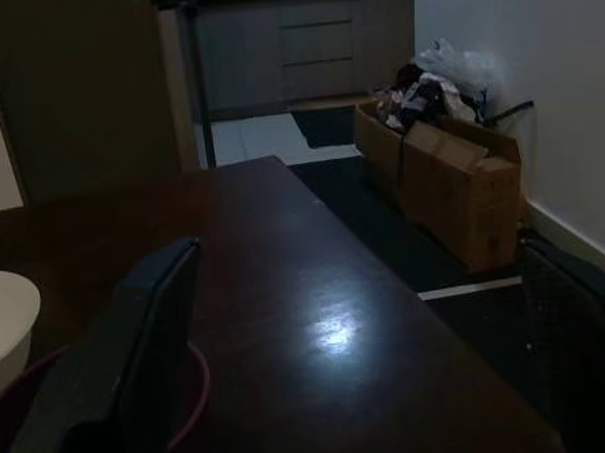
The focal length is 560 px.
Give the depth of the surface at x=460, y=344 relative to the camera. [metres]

Estimated at 0.352 metres.

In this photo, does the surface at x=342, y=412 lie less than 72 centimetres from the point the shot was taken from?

yes

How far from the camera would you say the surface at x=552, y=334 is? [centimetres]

It's roughly 9.4 centimetres from the lens.

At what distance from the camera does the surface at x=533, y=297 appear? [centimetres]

That's 10.3 centimetres.

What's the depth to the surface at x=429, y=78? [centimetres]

Somewhere near 175.8 centimetres.

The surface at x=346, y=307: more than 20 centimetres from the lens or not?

yes

